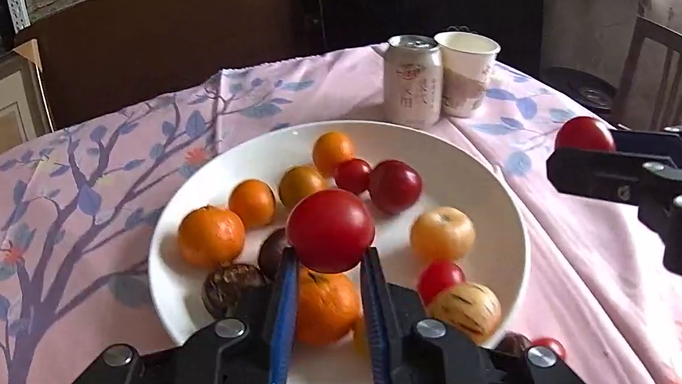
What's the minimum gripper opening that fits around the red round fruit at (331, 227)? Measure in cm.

2.7 cm.

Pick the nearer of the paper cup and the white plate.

The white plate.

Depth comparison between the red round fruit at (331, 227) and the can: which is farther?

The can.

